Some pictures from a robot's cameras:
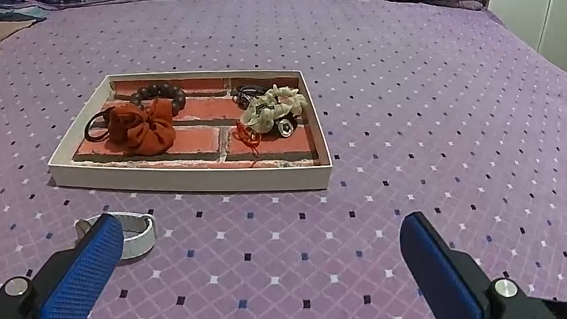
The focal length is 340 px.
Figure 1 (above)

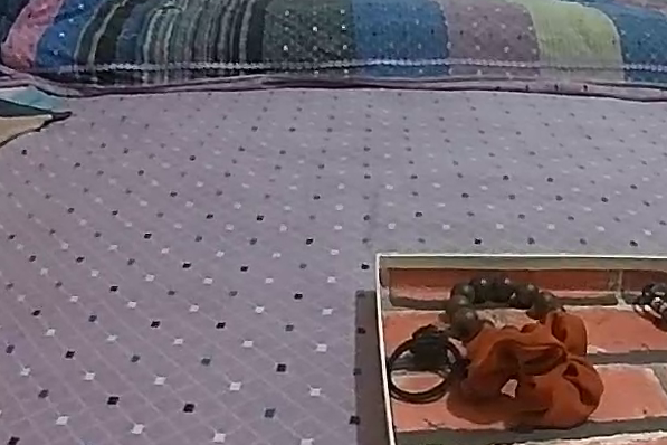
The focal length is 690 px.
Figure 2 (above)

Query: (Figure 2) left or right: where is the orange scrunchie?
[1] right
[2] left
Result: 1
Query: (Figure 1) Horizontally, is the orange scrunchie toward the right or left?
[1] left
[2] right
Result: 1
